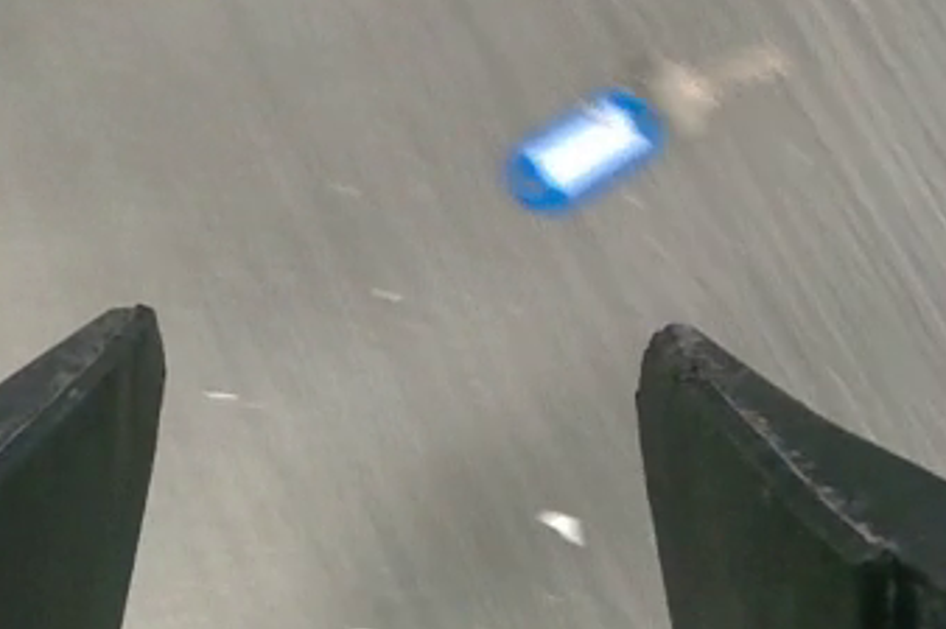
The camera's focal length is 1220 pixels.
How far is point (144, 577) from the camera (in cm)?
34.0
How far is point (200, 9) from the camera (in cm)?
38.1
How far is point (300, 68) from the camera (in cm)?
37.5
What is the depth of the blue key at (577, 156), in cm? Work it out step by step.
Actual size ~ 4.9 cm
Edge pixels: (515, 196), (652, 110)
Apparent size = sqrt((652 - 515)**2 + (196 - 110)**2) = 162 px
Depth = focal length * actual size / apparent size = 1220 * 4.9 / 162 = 36.9 cm
